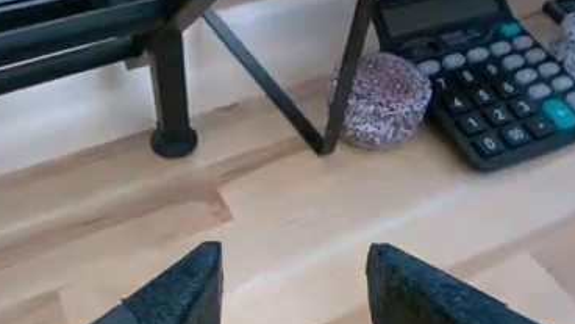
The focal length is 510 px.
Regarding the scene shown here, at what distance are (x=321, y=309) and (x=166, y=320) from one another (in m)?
0.20

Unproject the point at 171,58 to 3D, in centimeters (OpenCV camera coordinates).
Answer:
(-6.3, -5.5, 26.7)

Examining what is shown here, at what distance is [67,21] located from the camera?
21.0 centimetres

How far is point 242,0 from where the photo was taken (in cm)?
44.6

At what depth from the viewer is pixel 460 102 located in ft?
1.15

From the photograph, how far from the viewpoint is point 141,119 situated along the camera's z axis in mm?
336

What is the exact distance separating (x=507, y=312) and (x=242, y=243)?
0.22 meters

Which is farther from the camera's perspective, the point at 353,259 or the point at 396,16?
the point at 396,16

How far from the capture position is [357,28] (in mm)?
262

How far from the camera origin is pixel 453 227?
307 millimetres

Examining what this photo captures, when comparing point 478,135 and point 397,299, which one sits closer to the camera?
point 397,299

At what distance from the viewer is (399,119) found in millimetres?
315

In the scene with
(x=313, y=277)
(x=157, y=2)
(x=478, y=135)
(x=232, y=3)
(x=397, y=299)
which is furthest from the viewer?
(x=232, y=3)

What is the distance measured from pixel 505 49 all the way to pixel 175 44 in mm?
248

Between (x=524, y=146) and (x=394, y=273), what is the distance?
11.13 inches

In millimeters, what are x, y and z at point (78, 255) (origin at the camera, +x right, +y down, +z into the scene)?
(-114, 51, 263)

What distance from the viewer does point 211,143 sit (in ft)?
1.08

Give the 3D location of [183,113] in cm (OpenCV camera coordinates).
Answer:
(-6.3, -2.9, 30.1)

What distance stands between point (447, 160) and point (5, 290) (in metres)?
0.28

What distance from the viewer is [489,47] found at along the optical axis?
38.5 cm

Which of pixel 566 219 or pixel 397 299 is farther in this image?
pixel 566 219

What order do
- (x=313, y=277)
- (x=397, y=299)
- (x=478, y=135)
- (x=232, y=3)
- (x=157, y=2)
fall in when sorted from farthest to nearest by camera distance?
(x=232, y=3), (x=478, y=135), (x=313, y=277), (x=157, y=2), (x=397, y=299)

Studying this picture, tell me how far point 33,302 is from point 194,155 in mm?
129
